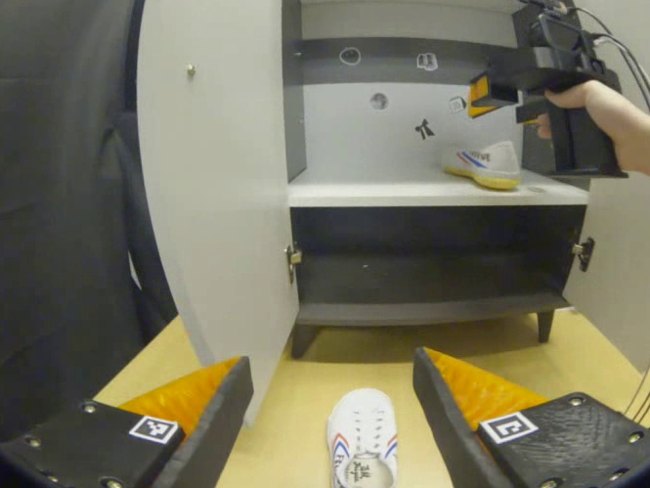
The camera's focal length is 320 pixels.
the pale wooden bench at (294,437) farther than point (221,110) by	5.9 inches.
distance camera to point (247,30)	9.2 inches.
camera-to-point (497,231) distance	25.8 inches.
